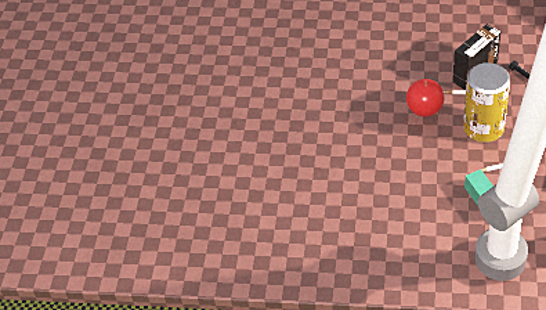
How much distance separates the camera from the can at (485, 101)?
1.6 metres.
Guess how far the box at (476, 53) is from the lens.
1.7 metres.
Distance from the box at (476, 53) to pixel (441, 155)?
0.2 metres.
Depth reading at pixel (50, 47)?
1.9 metres.
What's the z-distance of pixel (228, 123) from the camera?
1.7 metres.
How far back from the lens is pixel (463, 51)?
1.7 metres.
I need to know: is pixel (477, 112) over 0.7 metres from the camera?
Yes.
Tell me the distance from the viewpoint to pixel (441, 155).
1.7 metres.
